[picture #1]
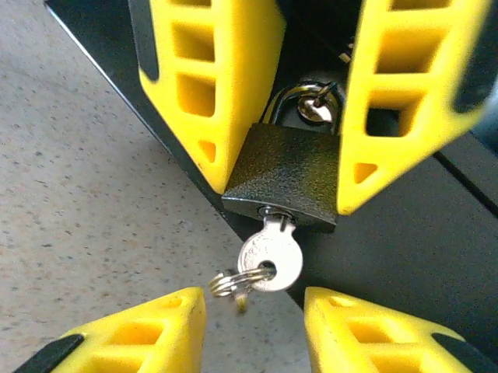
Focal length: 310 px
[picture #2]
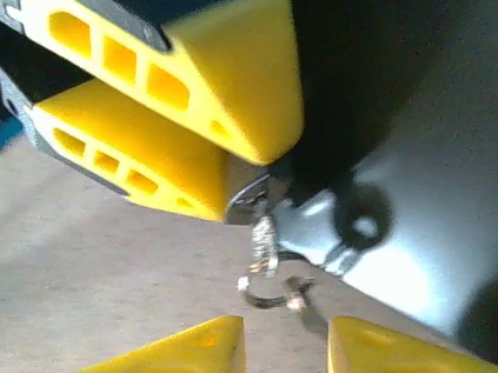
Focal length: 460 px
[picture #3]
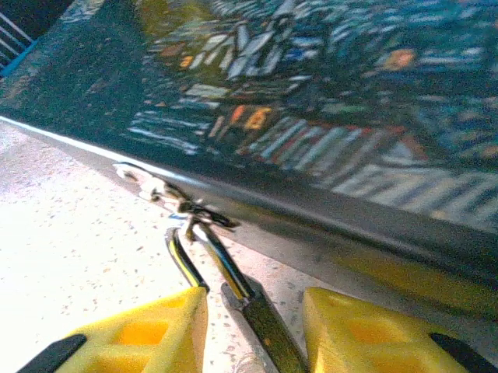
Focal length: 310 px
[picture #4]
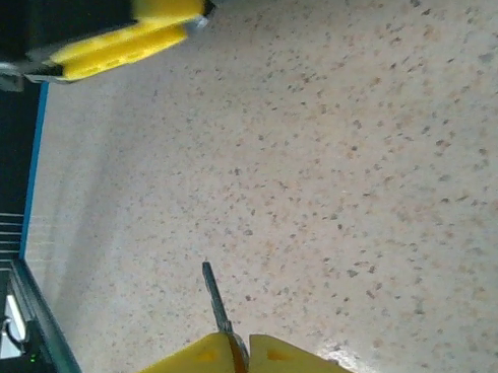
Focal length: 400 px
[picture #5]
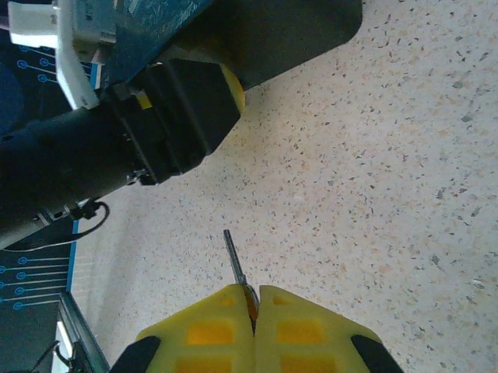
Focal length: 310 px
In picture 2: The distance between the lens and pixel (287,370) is twenty-seven centimetres.
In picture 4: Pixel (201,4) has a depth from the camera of sixteen centimetres.
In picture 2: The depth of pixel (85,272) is forty-one centimetres.
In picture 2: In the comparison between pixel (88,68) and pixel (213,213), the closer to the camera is pixel (88,68).
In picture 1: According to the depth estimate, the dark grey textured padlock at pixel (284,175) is eight centimetres from the camera.
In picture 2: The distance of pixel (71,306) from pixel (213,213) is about thirty centimetres.
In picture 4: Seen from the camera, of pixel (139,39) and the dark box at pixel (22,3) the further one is pixel (139,39).
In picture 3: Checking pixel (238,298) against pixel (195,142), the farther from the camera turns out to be pixel (238,298).
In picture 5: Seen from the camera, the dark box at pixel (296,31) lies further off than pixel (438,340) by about three centimetres.
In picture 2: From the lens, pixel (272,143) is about eleven centimetres away.
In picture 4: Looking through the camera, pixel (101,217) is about forty centimetres away.
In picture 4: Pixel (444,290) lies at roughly fourteen centimetres from the camera.
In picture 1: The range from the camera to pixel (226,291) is nine centimetres.
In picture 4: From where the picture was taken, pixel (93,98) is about forty-six centimetres away.
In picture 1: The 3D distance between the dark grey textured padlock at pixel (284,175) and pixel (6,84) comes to twenty-seven centimetres.
